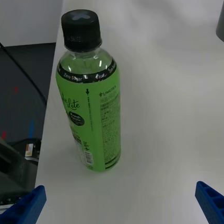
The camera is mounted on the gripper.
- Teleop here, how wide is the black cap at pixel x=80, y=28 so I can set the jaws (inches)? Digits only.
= 1.2
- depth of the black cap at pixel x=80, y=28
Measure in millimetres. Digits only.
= 156
